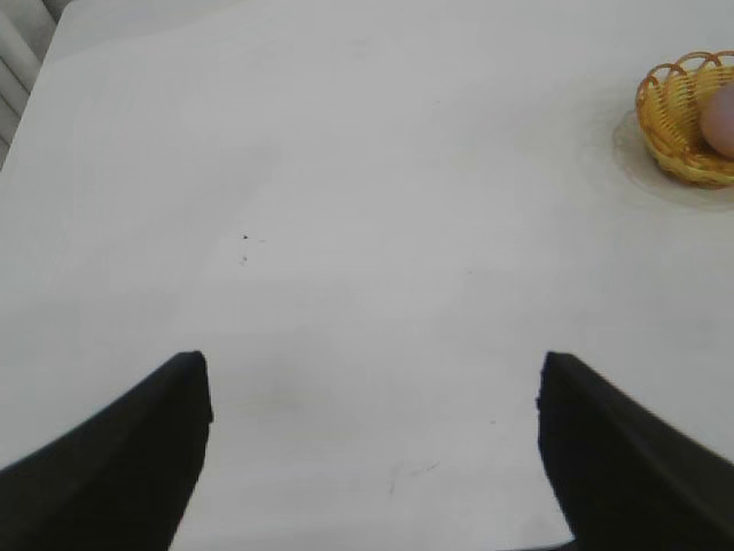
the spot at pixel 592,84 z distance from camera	508 mm
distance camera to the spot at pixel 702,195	433 mm
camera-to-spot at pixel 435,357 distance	368 mm
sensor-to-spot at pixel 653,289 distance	389 mm
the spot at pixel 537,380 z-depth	356 mm
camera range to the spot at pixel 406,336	376 mm
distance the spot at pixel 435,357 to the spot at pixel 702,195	236 mm
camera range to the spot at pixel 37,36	642 mm
